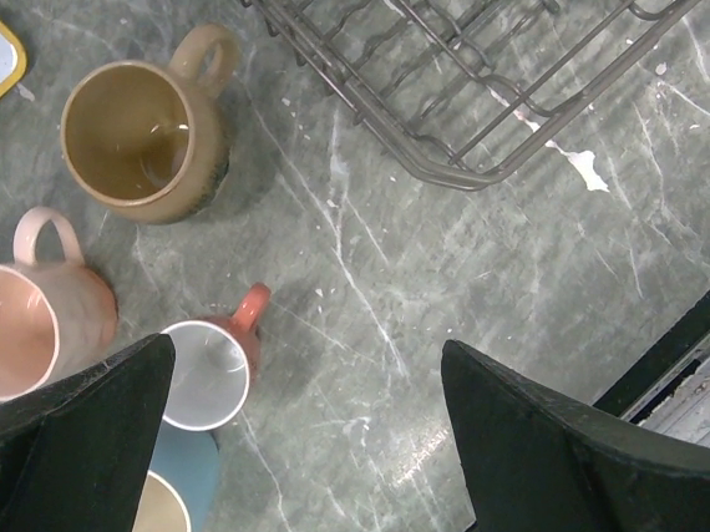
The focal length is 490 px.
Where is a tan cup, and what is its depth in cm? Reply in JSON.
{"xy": [143, 140], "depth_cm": 35.6}
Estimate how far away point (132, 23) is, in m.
0.37
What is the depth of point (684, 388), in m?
0.35
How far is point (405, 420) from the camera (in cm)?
37.8
